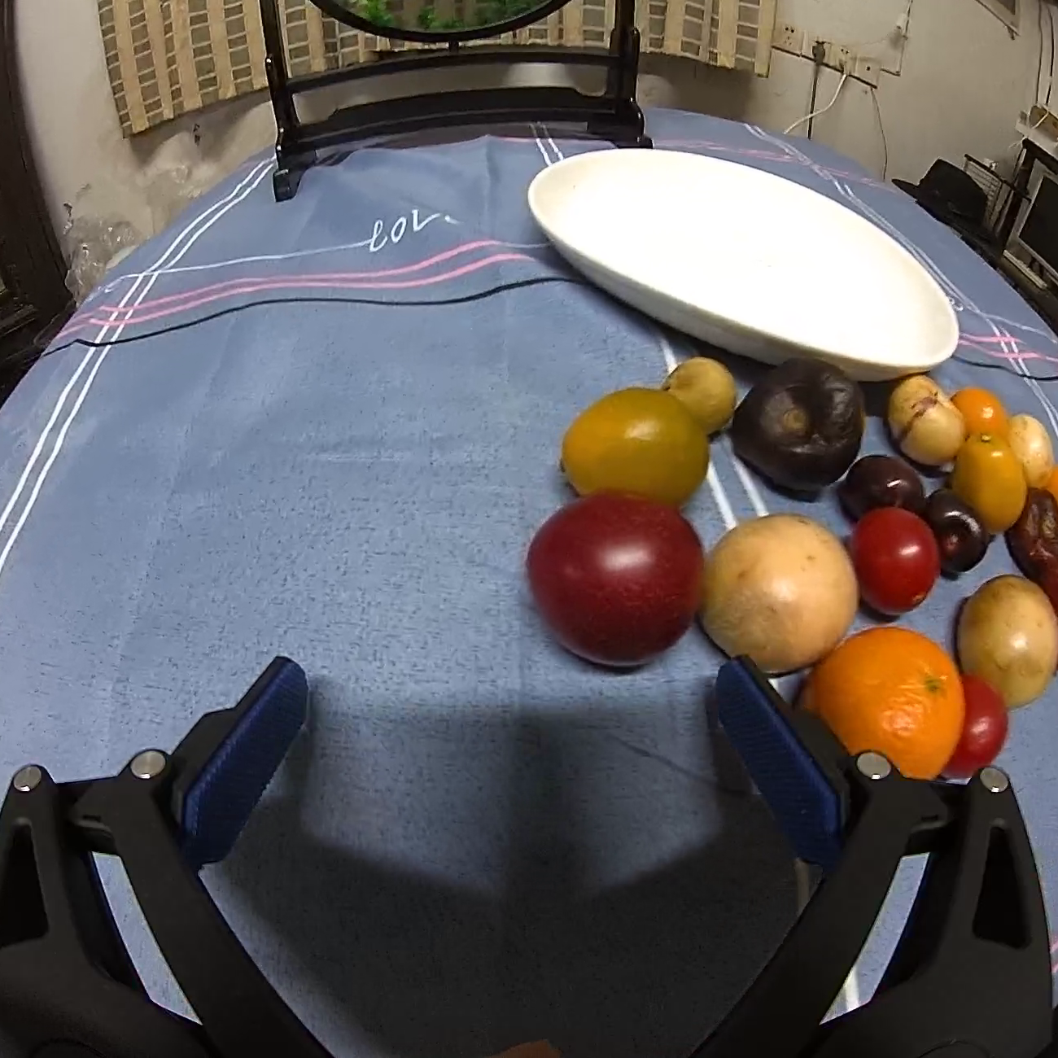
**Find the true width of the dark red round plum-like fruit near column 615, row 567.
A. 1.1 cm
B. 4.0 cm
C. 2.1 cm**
B.

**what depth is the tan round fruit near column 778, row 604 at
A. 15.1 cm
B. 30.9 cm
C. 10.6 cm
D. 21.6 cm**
C.

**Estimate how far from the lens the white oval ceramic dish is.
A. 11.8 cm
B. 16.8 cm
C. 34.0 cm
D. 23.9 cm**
D.

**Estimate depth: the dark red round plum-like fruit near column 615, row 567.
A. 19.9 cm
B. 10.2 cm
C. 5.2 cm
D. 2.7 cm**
B.

